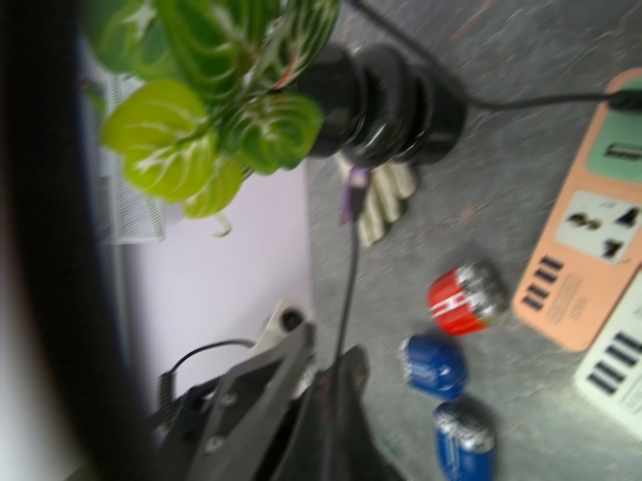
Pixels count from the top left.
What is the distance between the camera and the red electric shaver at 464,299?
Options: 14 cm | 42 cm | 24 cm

24 cm

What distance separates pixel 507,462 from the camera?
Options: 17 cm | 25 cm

25 cm

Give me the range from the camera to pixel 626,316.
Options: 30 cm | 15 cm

15 cm

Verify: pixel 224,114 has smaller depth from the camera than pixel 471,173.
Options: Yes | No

Yes

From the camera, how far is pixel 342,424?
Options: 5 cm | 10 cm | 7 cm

7 cm

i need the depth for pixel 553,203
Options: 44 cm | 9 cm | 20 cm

20 cm

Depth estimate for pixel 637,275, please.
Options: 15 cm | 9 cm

15 cm

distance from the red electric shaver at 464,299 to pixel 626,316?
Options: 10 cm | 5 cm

10 cm

